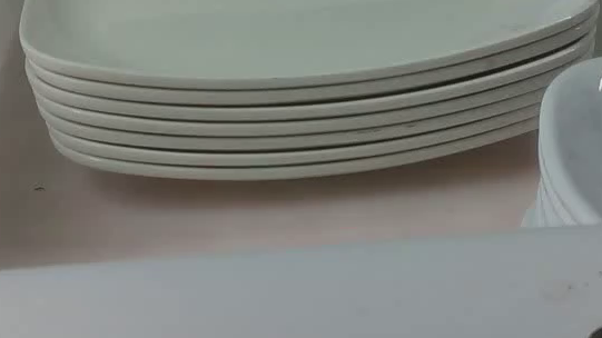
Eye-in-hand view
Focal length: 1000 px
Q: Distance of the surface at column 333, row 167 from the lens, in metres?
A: 0.378 m
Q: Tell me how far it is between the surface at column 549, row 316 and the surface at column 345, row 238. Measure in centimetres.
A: 24.3 cm
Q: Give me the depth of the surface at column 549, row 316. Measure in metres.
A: 0.141 m
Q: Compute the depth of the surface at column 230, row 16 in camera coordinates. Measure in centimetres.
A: 43.8 cm
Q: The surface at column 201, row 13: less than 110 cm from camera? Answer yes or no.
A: Yes
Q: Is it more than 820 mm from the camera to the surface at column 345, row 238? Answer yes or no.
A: No
